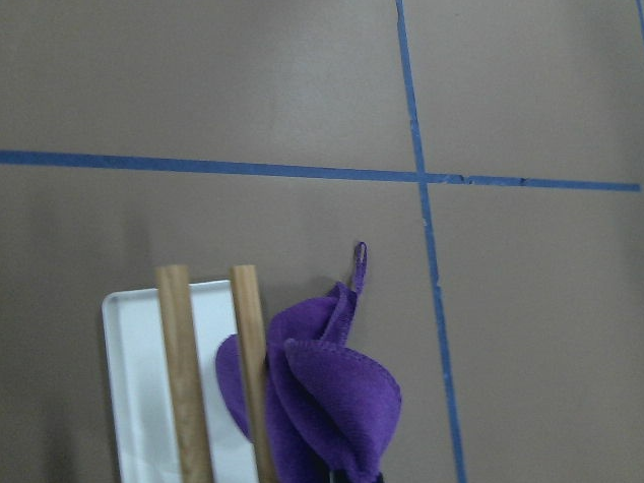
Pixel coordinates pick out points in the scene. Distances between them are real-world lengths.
Tell me how far it is between point x=228, y=71 and point x=190, y=418.
roughly 28.8 cm
How far is point x=447, y=158 from where the picture was taken?
roughly 47.3 cm
What depth does the camera see point x=228, y=71 at?
roughly 40.0 cm
I need to know: is point x=80, y=323 over 10 cm from the camera? (yes/no)
yes
